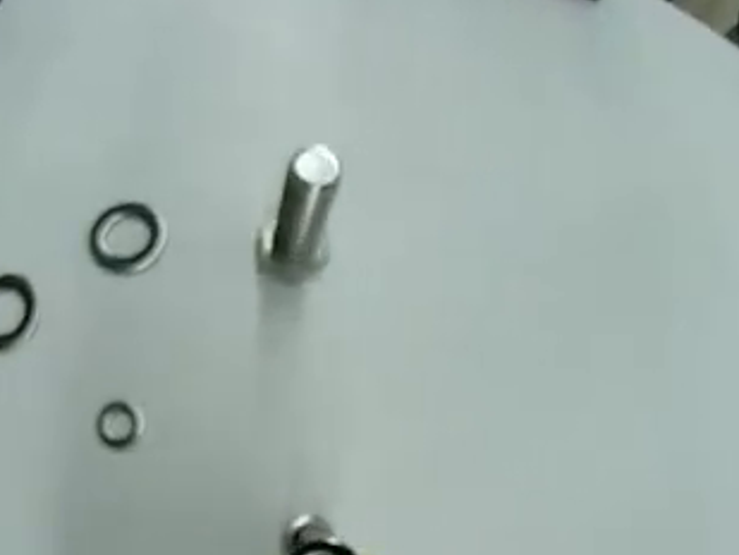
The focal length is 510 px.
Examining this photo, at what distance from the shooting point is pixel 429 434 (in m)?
0.209

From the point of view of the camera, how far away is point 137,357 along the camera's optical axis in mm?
190

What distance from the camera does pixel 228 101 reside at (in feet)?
0.835

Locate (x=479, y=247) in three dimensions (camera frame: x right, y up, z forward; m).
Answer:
(0.056, 0.016, 0.255)

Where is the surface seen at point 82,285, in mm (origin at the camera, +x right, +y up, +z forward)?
(-124, -1, 195)

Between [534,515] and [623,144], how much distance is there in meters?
0.265

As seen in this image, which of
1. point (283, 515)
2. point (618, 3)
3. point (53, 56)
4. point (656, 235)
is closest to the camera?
point (283, 515)

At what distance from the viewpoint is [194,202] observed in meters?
0.225

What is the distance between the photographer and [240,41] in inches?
10.89

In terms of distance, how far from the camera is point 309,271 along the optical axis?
0.723 ft

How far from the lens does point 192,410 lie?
7.36 inches

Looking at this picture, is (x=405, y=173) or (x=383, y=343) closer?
(x=383, y=343)

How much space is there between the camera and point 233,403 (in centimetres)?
19.3

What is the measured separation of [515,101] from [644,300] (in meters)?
0.149

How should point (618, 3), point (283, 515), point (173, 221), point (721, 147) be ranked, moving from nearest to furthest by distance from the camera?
point (283, 515) < point (173, 221) < point (721, 147) < point (618, 3)

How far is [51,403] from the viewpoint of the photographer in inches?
6.76

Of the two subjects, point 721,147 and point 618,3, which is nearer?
point 721,147

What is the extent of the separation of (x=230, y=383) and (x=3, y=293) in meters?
0.114

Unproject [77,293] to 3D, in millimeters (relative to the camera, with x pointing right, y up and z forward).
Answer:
(-125, -4, 193)

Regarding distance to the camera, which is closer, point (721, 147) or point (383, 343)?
point (383, 343)

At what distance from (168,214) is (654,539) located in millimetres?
300

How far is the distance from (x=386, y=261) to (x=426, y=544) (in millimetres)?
127
